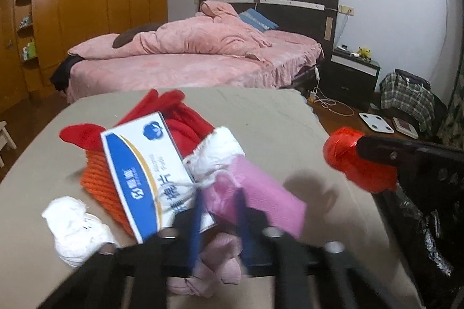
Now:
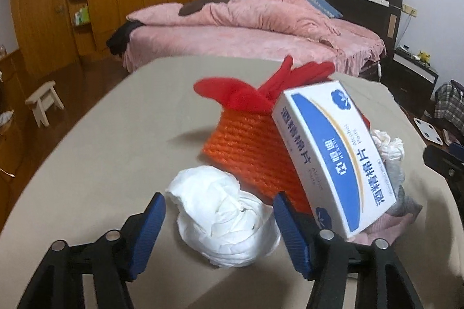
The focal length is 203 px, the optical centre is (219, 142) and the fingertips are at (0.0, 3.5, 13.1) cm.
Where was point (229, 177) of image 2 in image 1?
[80, 203]
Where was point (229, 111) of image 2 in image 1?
[88, 151]
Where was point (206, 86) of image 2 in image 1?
[67, 133]
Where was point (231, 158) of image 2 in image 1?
[95, 188]
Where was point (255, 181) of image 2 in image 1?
[107, 205]
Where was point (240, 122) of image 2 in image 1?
[96, 159]
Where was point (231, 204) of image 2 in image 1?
[77, 224]
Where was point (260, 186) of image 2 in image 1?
[109, 210]
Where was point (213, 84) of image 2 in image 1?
[69, 131]
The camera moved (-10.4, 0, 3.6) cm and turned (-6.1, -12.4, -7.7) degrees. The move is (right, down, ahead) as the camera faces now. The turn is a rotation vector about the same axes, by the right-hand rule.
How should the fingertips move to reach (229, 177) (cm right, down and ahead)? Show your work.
Same point in image 1: (80, 203)
Lens distortion: too large to triangulate
Estimated depth ≈ 13.9 cm
Right of the camera = (x − centre x) × depth / focal length = (229 − 219) × 13.9 / 203 = 0.7 cm
Down from the camera = (y − centre y) × depth / focal length = (177 − 142) × 13.9 / 203 = 2.4 cm
From the fingertips = (right, down, depth) − fingertips = (0.7, 2.4, 13.9) − (0.0, 3.5, 13.1) = (0.7, -1.1, 0.8) cm
Would closing now pinch that exact spot? maybe
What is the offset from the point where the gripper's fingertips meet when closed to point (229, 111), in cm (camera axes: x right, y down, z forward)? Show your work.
Same point in image 1: (88, 151)
Lens distortion: too large to triangulate
Estimated depth ≈ 17.6 cm
Right of the camera = (x − centre x) × depth / focal length = (229 − 219) × 17.6 / 203 = 0.9 cm
Down from the camera = (y − centre y) × depth / focal length = (111 − 142) × 17.6 / 203 = -2.7 cm
From the fingertips = (right, down, depth) − fingertips = (0.9, -2.7, 17.6) − (0.0, 3.5, 13.1) = (0.9, -6.2, 4.5) cm
Would closing now pinch that exact spot? no
